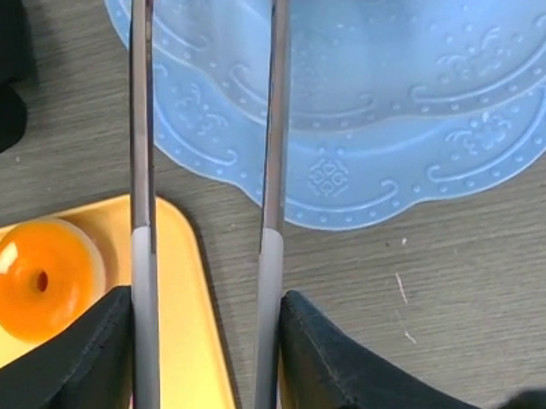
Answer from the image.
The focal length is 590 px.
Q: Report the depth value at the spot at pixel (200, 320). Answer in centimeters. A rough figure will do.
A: ~33 centimeters.
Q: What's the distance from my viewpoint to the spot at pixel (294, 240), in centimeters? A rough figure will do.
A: ~33 centimeters.
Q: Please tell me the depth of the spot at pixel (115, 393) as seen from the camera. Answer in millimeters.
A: ~107 millimeters.
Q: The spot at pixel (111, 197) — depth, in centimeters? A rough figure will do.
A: ~34 centimeters.
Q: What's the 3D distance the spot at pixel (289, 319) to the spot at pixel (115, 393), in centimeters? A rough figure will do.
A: ~4 centimeters.
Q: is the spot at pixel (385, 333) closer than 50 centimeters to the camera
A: Yes.
